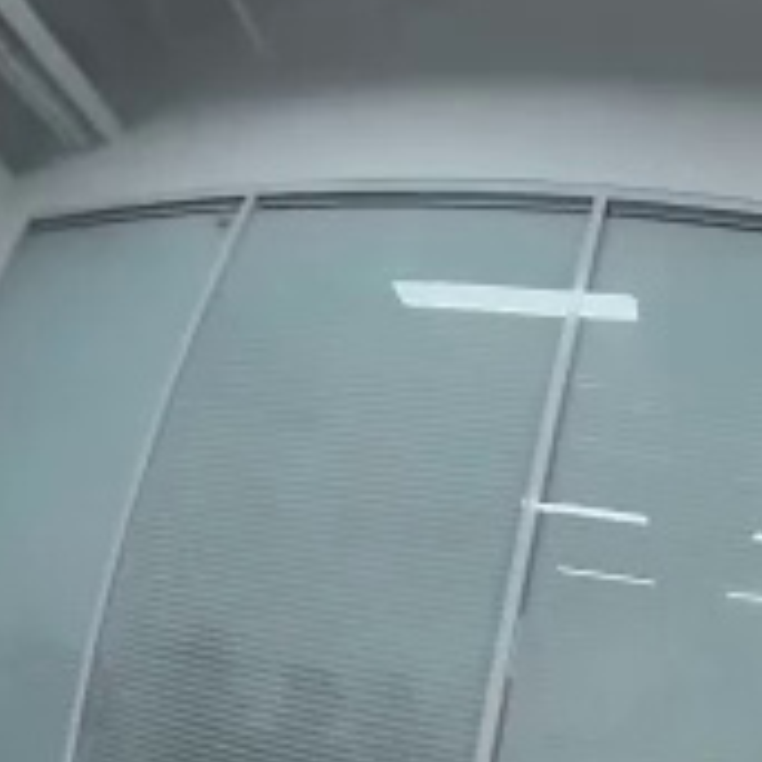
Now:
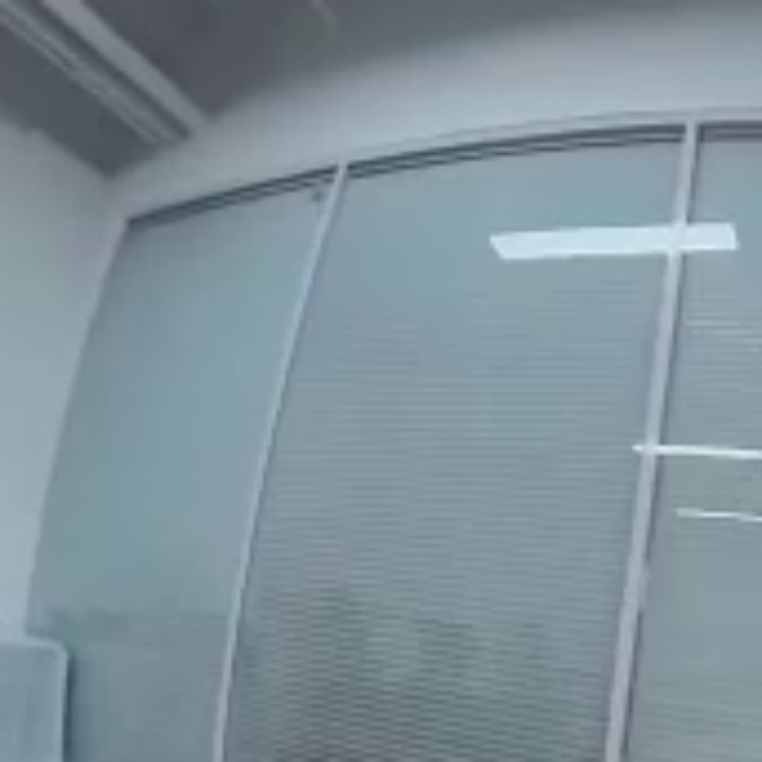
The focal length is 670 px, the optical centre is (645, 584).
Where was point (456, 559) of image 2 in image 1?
[326, 609]
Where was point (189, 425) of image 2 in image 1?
[64, 443]
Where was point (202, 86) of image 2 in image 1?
[123, 96]
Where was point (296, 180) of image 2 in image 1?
[203, 204]
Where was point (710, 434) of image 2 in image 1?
[595, 496]
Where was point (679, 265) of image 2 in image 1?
[576, 329]
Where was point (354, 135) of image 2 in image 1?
[268, 167]
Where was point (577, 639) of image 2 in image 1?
[443, 700]
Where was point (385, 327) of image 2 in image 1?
[276, 364]
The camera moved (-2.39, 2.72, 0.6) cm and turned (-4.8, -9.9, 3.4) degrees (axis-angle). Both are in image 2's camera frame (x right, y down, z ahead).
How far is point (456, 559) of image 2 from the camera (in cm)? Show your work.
Match in image 1: (326, 609)
Lens distortion: too large to triangulate
Estimated depth ~ 154.9 cm
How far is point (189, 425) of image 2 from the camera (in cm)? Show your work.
Match in image 1: (64, 443)
Lens distortion: too large to triangulate
Estimated depth ~ 179.1 cm
